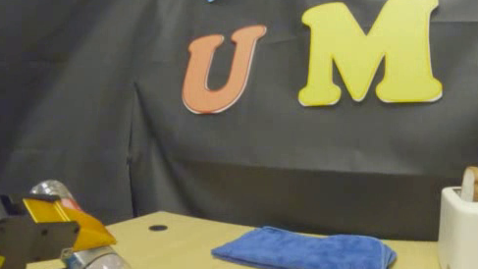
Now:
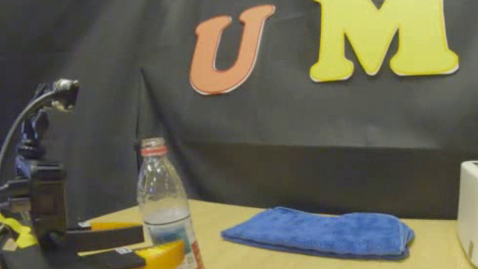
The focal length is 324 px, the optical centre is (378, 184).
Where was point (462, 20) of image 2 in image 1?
[447, 47]
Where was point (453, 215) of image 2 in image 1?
[434, 237]
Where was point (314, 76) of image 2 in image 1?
[302, 100]
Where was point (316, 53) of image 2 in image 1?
[305, 77]
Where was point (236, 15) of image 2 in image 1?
[228, 34]
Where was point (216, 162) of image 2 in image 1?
[206, 179]
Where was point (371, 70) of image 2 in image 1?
[357, 96]
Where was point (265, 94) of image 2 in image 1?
[255, 116]
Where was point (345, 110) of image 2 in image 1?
[332, 134]
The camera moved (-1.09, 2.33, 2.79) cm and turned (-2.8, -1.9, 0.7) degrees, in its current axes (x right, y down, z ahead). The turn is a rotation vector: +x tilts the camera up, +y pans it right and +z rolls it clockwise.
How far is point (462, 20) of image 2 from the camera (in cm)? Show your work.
Match in image 1: (447, 47)
Lens distortion: too large to triangulate
Depth: about 61.8 cm
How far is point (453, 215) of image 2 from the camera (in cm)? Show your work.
Match in image 1: (434, 237)
Lens distortion: too large to triangulate
Depth: about 73.6 cm
